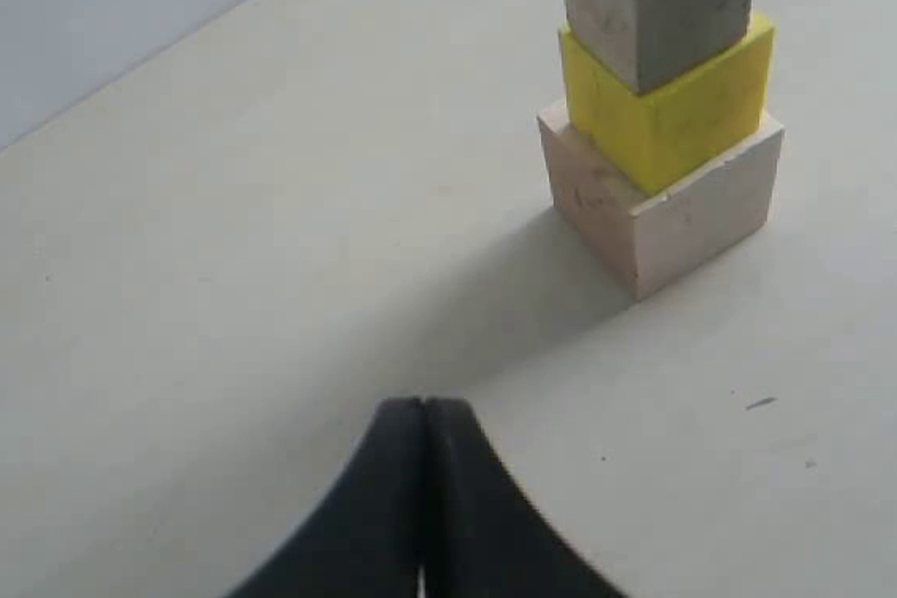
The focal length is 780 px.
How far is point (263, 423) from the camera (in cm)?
42.7
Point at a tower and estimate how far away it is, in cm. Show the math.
Location: (663, 208)
Endpoints: (560, 102), (763, 102)
Span in pixels = 763 - 560 = 203 px
Physical span: about 8.7 cm
Depth = focal length * physical span / span in pixels = 780 * 8.7 / 203 = 33.4 cm
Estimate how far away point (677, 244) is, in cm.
37.9
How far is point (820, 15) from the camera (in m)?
0.47
